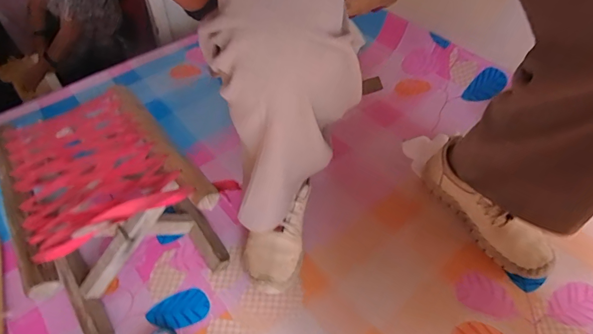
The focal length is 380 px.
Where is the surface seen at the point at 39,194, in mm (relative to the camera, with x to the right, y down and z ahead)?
(-310, 33, 432)

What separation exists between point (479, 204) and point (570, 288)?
0.171m

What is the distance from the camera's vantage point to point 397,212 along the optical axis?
2.197ft

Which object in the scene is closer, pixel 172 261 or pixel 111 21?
pixel 172 261

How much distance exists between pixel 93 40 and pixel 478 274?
61.97 inches

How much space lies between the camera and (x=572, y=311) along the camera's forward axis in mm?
541

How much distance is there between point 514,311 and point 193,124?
62.3 cm

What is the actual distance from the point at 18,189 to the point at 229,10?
1.193 feet

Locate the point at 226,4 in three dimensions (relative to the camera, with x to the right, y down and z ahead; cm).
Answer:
(-4.8, -10.9, 25.6)

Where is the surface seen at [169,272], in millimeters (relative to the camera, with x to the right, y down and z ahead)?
(-195, 161, 558)

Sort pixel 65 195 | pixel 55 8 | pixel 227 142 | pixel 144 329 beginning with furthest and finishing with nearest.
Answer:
pixel 55 8 > pixel 227 142 > pixel 144 329 > pixel 65 195

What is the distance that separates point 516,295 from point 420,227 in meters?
0.163

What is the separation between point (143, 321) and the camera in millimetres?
507

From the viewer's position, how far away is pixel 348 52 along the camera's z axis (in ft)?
0.921

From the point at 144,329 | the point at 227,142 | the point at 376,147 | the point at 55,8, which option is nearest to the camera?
the point at 144,329

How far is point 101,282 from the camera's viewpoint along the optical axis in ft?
1.635

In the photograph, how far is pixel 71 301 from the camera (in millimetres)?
498

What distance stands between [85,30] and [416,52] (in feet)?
4.197

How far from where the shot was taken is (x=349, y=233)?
2.092 feet

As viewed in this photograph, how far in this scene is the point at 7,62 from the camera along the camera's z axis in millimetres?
1578

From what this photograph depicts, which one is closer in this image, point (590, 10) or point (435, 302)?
point (590, 10)

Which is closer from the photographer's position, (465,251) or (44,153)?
(44,153)

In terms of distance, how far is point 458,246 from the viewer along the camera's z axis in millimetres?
621
